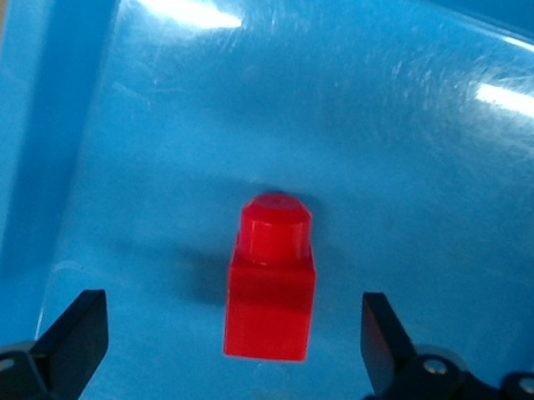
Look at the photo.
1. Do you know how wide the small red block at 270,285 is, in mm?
I'd estimate 31 millimeters.
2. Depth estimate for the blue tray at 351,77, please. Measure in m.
I'd estimate 0.168 meters.
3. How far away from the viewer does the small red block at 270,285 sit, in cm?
Estimated at 15.9 centimeters.
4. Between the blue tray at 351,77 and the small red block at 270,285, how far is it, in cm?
That's roughly 8.2 centimeters.
